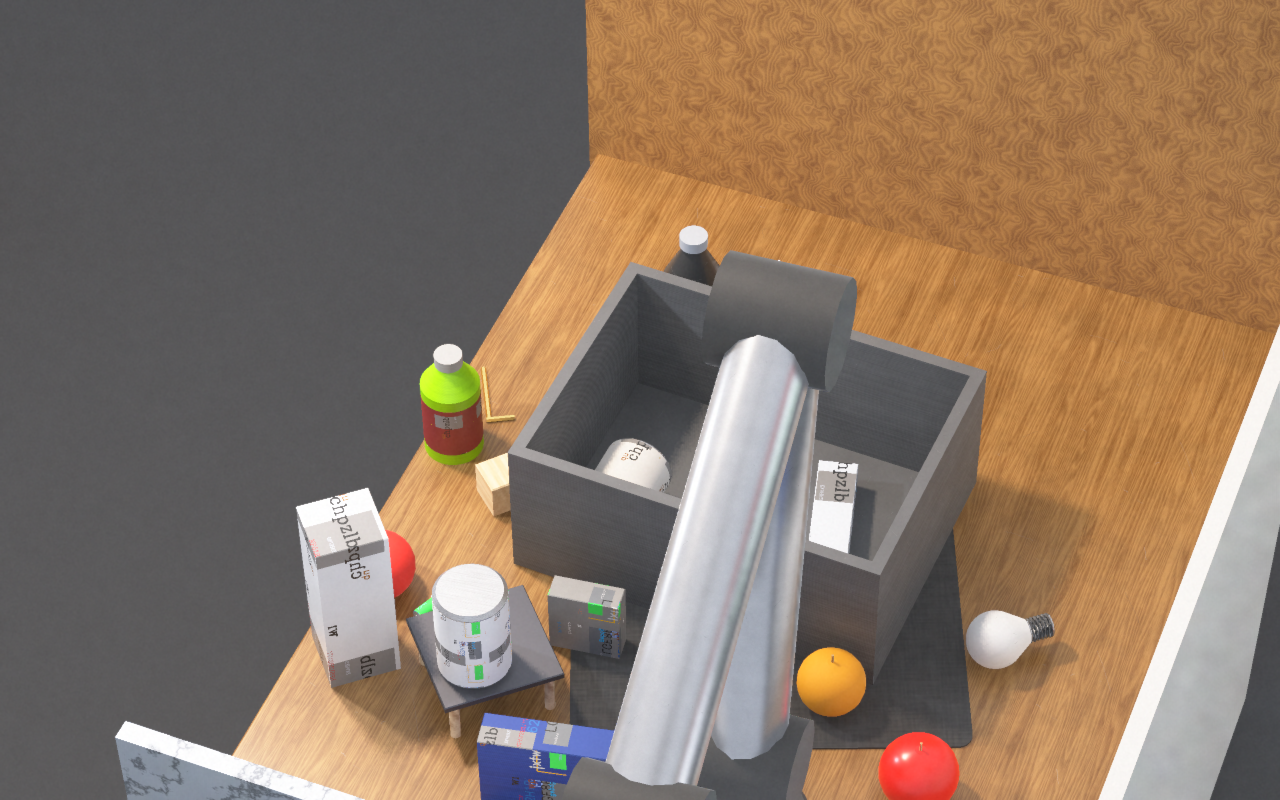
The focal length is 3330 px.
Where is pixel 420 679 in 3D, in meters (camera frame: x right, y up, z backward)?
(-0.221, -0.282, -3.359)

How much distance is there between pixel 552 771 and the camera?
3198 millimetres

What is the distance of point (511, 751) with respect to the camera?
3.187 meters

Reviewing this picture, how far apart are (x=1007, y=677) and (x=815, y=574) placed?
24.3 cm

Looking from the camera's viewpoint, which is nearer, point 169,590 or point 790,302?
point 790,302

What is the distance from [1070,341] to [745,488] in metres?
1.043

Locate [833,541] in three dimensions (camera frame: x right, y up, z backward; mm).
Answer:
(199, -146, -3428)

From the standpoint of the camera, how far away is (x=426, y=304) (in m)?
4.652

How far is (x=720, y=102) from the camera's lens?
3.765 metres

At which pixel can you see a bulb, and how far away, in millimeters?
(1004,637), 3322 millimeters

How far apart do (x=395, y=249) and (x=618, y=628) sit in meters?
1.497

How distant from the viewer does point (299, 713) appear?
3.330 m

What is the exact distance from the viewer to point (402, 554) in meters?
3.396

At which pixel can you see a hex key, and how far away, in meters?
(487, 401), 3.617 meters

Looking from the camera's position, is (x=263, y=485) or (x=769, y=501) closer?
(x=769, y=501)

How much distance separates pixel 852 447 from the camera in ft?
11.673

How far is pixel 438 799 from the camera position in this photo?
10.681 feet

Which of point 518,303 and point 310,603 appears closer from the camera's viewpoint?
point 310,603

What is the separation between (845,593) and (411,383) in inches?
55.03
